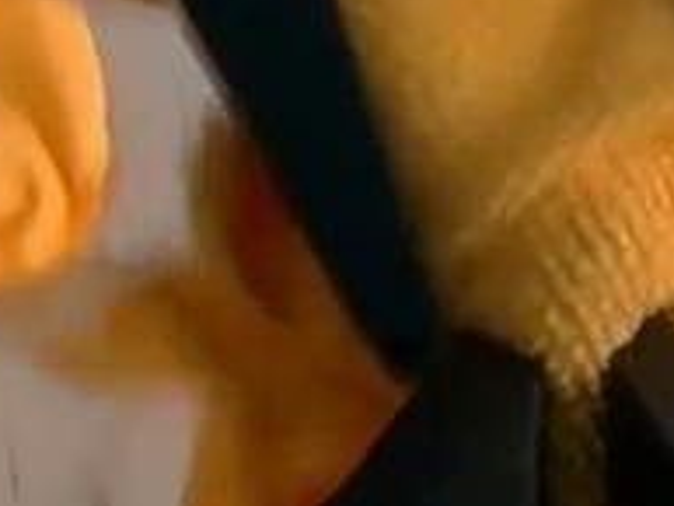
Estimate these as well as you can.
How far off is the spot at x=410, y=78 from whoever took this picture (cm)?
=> 10.1 centimeters.
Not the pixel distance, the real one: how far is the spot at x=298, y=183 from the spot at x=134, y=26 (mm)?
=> 332 millimeters.
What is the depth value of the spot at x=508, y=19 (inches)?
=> 4.0 inches.
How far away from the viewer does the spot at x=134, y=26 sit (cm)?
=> 40.9 centimeters.
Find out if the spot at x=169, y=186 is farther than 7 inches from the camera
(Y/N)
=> Y.
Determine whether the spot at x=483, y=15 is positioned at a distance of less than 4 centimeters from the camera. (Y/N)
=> N.
